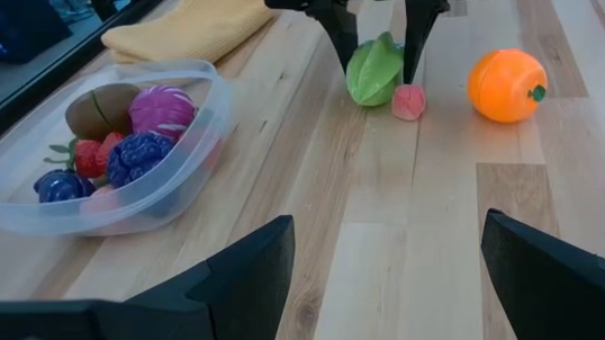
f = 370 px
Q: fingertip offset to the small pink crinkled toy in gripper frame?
3.5 centimetres right, 0.2 centimetres up and 20.4 centimetres forward, relative to the hand.

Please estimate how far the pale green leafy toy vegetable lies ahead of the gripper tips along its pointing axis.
About 22.3 centimetres along the axis.

